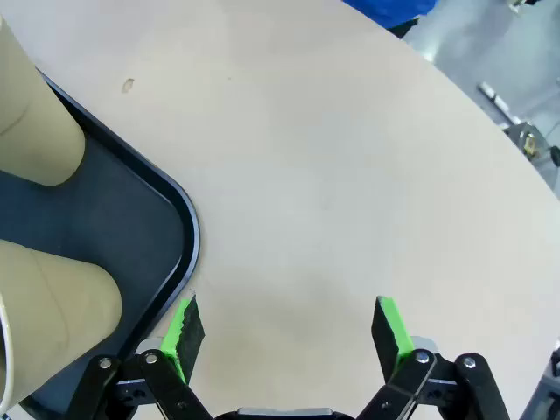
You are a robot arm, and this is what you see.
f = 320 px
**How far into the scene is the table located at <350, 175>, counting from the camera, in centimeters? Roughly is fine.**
That's 27 cm.

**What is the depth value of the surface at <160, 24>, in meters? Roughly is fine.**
The camera is 0.27 m from the surface at <160, 24>.

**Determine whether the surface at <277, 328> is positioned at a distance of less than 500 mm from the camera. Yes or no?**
Yes.

